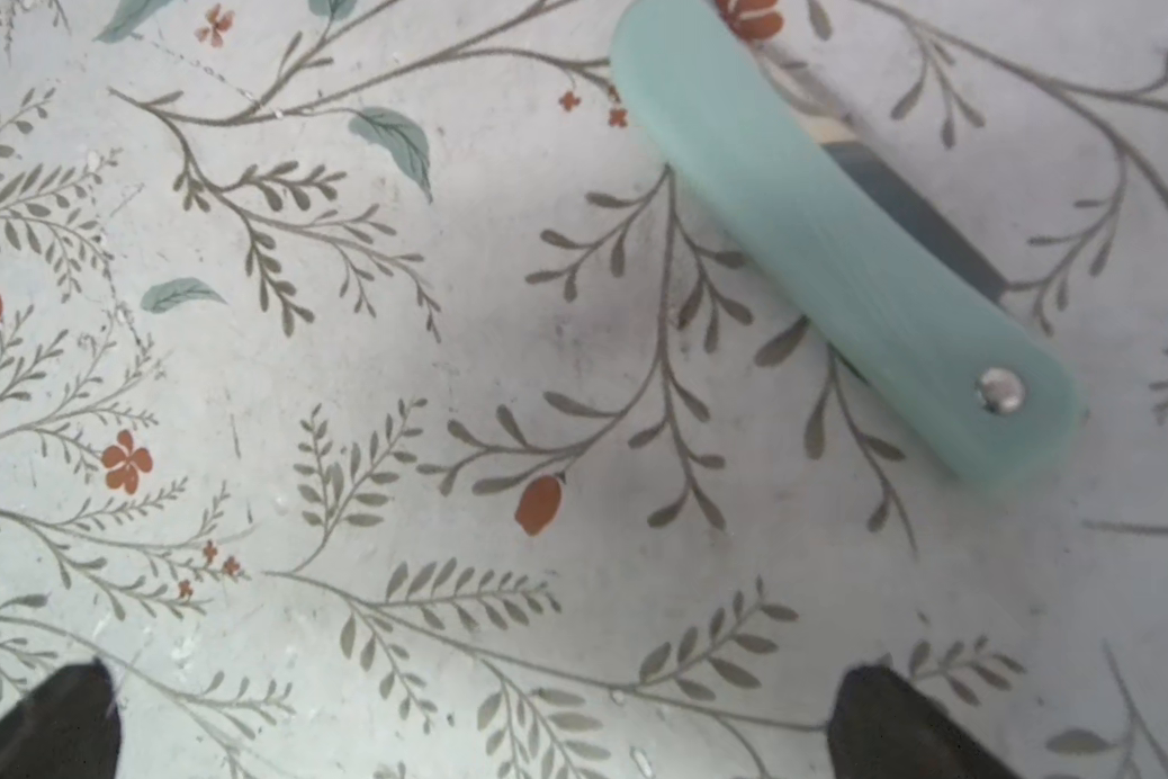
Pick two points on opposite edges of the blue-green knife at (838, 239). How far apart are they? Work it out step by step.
Actual size ≈ 2.8 cm
Endpoints: (784, 291), (902, 180)
Size in the image = √((902 - 784)² + (291 - 180)²) = 162 px
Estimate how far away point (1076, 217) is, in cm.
12.2
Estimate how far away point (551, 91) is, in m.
0.157
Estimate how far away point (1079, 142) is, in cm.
12.3
